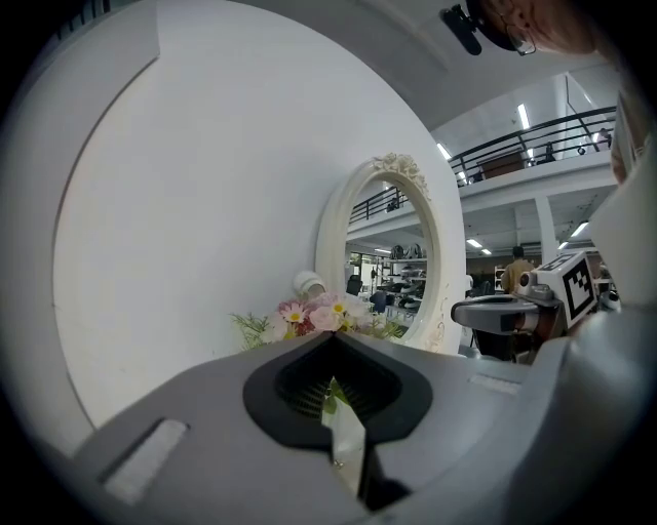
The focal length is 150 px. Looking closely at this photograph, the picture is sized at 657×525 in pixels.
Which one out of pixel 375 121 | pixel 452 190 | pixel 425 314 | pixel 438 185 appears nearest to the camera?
pixel 375 121

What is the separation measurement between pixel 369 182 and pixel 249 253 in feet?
1.115

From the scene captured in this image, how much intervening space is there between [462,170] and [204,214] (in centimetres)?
410.7

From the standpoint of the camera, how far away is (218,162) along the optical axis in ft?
0.811

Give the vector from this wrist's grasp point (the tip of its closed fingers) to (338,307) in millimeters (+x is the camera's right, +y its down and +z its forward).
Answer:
(1, 3, 71)

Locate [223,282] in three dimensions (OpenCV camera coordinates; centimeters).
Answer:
(-20.0, 4.2, 25.2)

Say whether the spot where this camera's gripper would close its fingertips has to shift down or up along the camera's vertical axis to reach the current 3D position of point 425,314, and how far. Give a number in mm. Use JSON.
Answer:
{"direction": "down", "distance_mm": 160}

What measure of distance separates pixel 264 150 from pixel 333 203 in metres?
0.201

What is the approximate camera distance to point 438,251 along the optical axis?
0.546 m

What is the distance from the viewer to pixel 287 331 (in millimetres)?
151

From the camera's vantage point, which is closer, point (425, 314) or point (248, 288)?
point (248, 288)

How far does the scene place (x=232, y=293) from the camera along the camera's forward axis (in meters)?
0.259

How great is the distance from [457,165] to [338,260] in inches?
156.18

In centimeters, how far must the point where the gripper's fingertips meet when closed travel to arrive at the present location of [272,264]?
22.8

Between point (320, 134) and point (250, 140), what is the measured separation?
17.9 cm

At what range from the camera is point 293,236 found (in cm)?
31.6

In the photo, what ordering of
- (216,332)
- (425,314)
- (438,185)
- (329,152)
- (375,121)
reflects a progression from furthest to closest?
(438,185), (425,314), (375,121), (329,152), (216,332)

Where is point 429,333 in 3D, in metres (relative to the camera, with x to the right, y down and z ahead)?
(0.384, 0.289, 0.512)

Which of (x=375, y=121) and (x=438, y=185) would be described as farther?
(x=438, y=185)

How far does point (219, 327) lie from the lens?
0.244m

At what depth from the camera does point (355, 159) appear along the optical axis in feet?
1.259

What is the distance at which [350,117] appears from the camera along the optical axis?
384 millimetres

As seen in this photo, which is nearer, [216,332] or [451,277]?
[216,332]

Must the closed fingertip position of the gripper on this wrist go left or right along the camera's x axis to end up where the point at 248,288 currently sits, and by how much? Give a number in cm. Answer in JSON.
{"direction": "left", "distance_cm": 16.4}

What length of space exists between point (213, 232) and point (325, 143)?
34.4cm

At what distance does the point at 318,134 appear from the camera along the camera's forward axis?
34.1 cm

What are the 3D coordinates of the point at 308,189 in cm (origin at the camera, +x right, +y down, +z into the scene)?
(-5.1, -16.1, 33.3)
